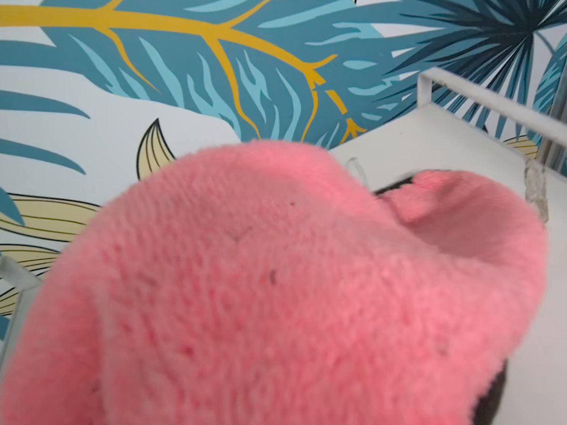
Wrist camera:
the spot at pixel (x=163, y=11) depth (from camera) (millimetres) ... 322
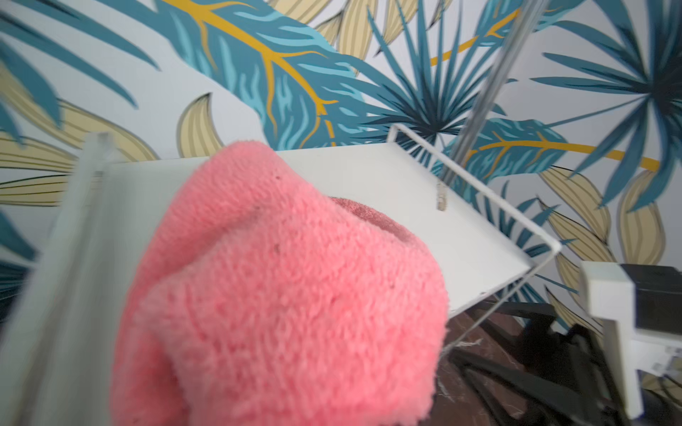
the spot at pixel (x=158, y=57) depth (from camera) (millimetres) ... 301
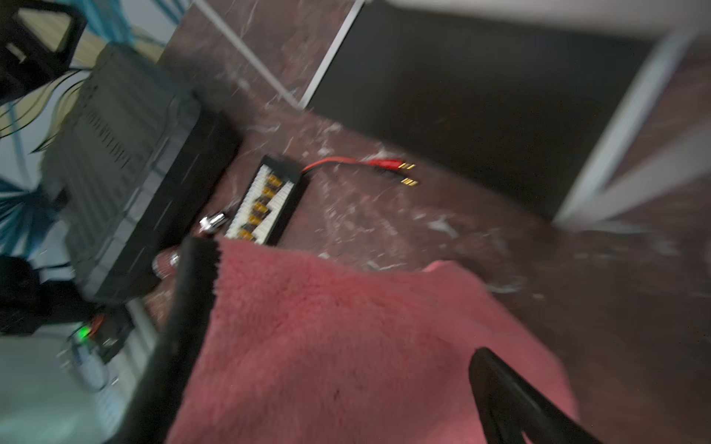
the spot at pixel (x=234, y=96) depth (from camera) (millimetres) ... 390
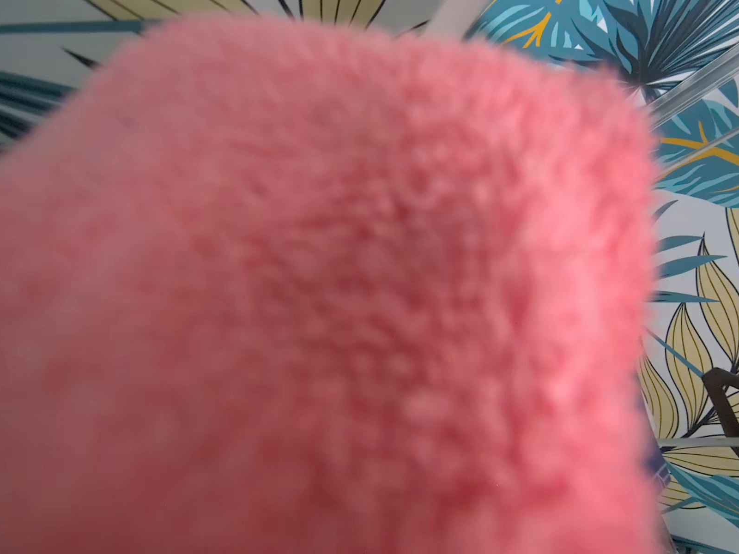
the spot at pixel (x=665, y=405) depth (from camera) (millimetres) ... 590
